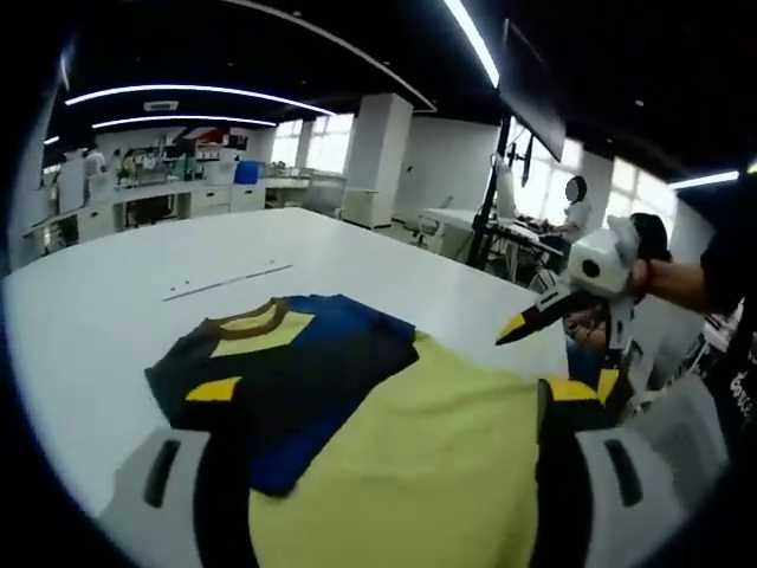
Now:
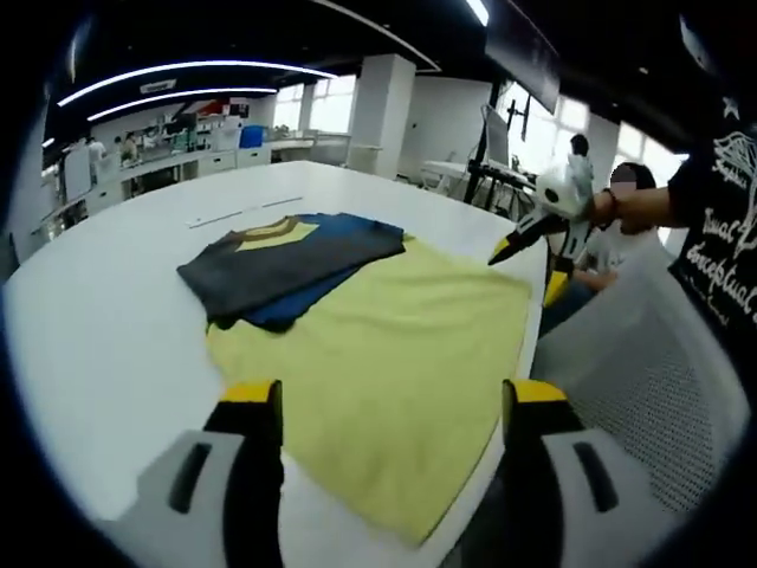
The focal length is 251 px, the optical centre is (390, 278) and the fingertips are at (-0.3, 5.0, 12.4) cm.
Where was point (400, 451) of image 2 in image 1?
out of view
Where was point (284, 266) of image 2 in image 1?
[273, 390]
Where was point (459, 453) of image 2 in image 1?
out of view
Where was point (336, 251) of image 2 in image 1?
[336, 366]
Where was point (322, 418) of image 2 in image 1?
out of view
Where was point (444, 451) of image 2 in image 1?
out of view
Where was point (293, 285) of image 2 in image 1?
[288, 425]
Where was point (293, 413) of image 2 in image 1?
out of view
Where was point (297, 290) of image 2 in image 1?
[293, 433]
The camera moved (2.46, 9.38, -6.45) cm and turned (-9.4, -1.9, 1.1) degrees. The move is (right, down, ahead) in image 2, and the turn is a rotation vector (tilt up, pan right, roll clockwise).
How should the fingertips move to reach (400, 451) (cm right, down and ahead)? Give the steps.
Match in image 1: out of view, so can't triangulate
Estimated depth ≈ 13.9 cm
Right of the camera ≈ 0.7 cm
Down from the camera ≈ 11.6 cm
Offset = (right, down, depth) - fingertips = (0.7, 11.6, 13.9) - (-0.3, 5.0, 12.4) = (1.0, 6.6, 1.5) cm
Between the fingers? no
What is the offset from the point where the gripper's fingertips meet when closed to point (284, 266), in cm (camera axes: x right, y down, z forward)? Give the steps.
Match in image 1: (273, 390)
Lens distortion: too large to triangulate
Estimated depth ≈ 29.4 cm
Right of the camera ≈ -13.3 cm
Down from the camera ≈ -1.5 cm
Offset = (right, down, depth) - fingertips = (-13.3, -1.5, 29.4) - (-0.3, 5.0, 12.4) = (-13.0, -6.5, 17.0) cm
Between the fingers? no
